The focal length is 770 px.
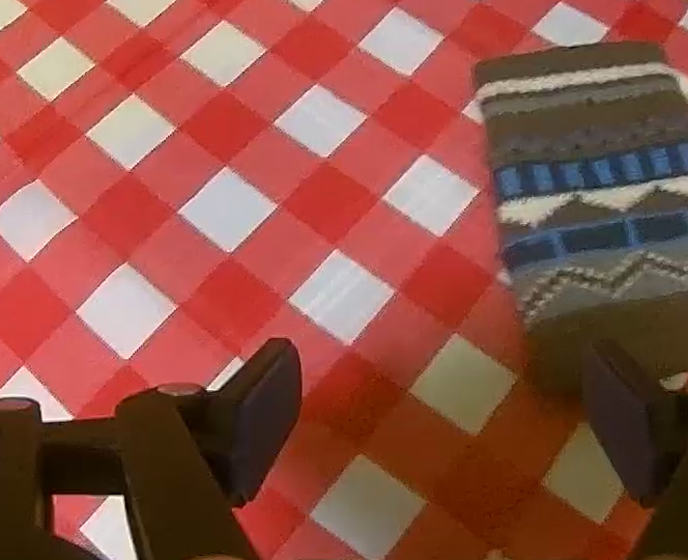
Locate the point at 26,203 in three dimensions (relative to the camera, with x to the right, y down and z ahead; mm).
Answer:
(-126, -26, 287)

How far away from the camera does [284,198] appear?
29.1 cm

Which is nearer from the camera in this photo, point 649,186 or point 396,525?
point 396,525

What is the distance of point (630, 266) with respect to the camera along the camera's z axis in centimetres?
25.8

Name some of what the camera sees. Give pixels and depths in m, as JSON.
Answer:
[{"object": "red-and-white tablecloth", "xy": [102, 132], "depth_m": 0.302}, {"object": "patterned knitted pouch", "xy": [614, 199], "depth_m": 0.274}]

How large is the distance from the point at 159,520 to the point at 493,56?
28.4cm

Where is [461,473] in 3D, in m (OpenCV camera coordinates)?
(0.037, 0.065, 0.249)

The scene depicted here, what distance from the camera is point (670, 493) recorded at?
75 mm

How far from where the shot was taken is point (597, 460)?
250 millimetres

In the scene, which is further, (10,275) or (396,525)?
(10,275)

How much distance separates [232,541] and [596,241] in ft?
0.724

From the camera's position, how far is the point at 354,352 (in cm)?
26.6

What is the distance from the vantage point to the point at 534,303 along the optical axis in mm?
258

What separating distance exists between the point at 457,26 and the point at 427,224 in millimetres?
100

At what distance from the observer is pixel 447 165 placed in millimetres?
298

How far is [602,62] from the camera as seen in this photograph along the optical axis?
30.3 cm

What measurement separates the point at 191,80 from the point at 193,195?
0.056 meters
